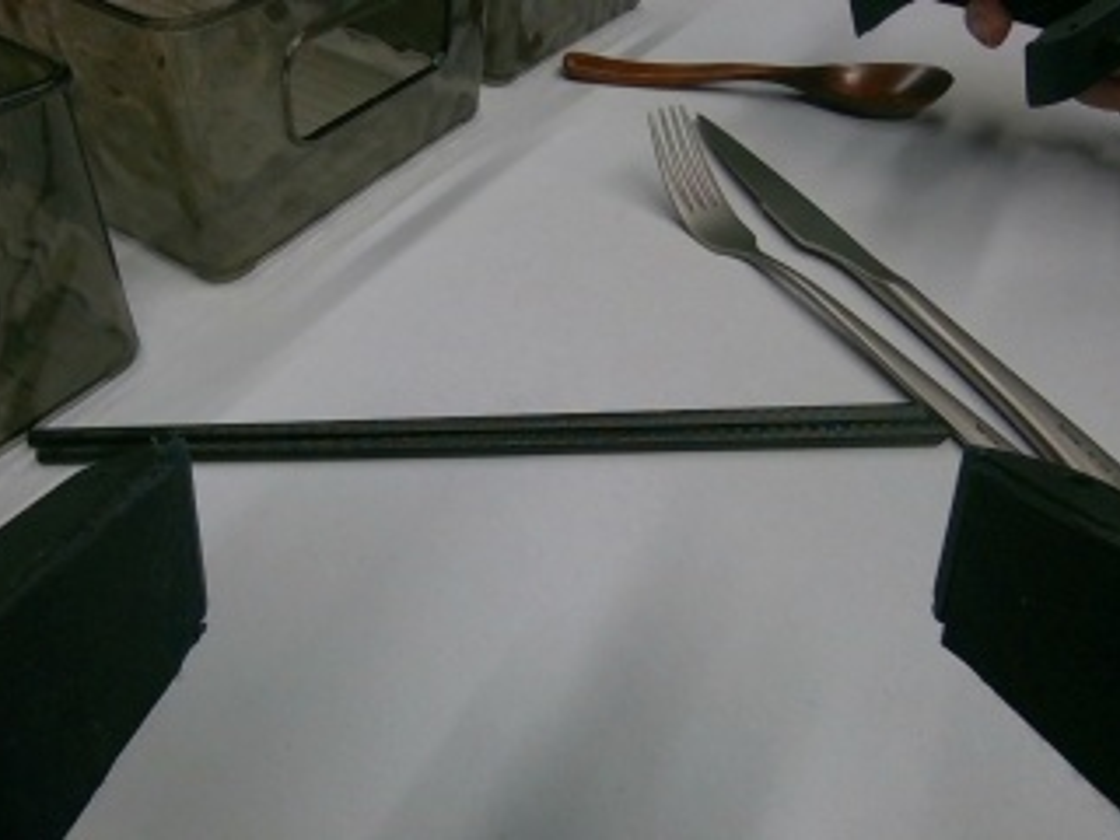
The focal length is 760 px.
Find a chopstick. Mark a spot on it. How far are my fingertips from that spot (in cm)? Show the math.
Where the fingertips would meet: pixel (565, 471), depth ≈ 11.4 cm
Chopstick: pixel (883, 425), depth ≈ 21.7 cm
Forward = object depth - fingertip depth = 21.7 - 11.4 = 10.3 cm
Right of the fingertips ≈ 10.0 cm
Down from the fingertips ≈ -0.6 cm
Straight-line distance = √(forward² + right² + down²) = √(10.3² + 10.0² + (-0.6)²) = 14.4 cm
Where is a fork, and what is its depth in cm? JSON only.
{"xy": [715, 225], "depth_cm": 27.6}
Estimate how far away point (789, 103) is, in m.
0.354
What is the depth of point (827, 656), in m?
0.171
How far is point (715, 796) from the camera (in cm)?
14.9
